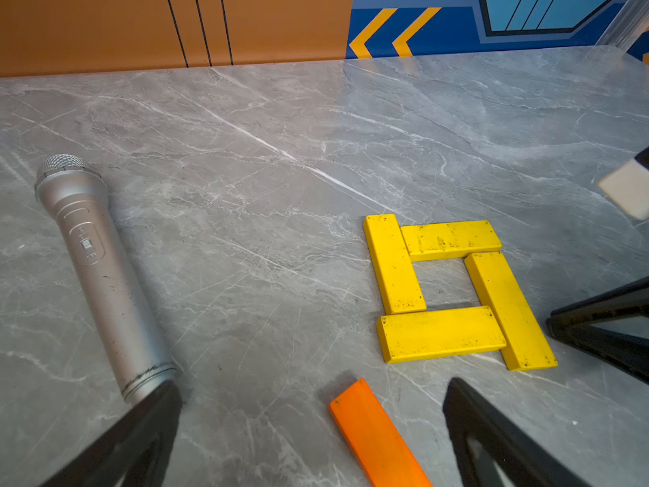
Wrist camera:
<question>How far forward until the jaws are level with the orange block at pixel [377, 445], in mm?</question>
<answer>Roughly 34 millimetres</answer>
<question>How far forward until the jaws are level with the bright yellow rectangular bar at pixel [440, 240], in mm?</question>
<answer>Roughly 160 millimetres</answer>
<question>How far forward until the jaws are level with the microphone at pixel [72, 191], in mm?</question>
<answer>Roughly 153 millimetres</answer>
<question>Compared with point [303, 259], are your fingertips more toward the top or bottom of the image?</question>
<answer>Bottom</answer>
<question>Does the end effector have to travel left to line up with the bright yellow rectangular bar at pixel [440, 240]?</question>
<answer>No</answer>
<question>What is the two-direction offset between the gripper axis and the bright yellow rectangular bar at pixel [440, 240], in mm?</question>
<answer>Right 115 millimetres; down 27 millimetres</answer>
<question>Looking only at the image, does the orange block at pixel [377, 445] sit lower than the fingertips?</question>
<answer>Yes</answer>
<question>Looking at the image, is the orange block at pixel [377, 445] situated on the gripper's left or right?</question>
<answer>Right</answer>
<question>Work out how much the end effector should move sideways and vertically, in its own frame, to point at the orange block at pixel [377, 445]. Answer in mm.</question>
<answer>Right 39 millimetres; down 94 millimetres</answer>
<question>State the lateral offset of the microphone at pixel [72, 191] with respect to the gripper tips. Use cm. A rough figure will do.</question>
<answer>Left 20 centimetres</answer>
